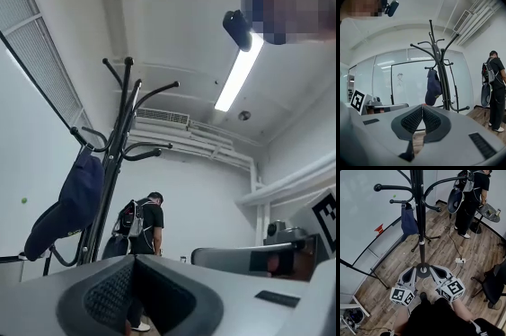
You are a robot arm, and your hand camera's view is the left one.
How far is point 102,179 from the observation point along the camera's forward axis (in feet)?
0.868

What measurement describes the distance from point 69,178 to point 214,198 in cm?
260.0

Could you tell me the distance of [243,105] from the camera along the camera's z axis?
2252 millimetres

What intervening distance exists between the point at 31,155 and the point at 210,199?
102.44 inches

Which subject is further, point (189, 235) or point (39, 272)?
point (189, 235)

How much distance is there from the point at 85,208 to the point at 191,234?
7.499 ft

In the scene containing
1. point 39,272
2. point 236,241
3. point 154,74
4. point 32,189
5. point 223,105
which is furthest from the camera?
point 236,241

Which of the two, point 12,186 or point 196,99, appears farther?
point 196,99

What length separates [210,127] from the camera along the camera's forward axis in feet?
8.605

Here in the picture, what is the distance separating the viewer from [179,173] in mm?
2619

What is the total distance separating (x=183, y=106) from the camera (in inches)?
98.92

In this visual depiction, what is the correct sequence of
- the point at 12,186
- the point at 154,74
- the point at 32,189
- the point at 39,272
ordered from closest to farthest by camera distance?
the point at 12,186, the point at 32,189, the point at 39,272, the point at 154,74

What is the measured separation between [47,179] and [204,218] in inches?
92.61

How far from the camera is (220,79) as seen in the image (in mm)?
1965

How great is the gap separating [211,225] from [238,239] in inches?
24.91

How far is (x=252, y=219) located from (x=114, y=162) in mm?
3036

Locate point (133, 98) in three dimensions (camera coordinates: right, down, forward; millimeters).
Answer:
(-118, -262, 473)

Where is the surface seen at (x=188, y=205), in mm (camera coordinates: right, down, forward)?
(372, 652, 2376)

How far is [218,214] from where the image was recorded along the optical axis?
7.924 ft

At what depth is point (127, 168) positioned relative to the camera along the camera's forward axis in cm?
245.1

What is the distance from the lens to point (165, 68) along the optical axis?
6.286ft

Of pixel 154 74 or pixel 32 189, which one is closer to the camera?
pixel 32 189

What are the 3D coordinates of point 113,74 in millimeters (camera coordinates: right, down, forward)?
(-179, -351, 427)
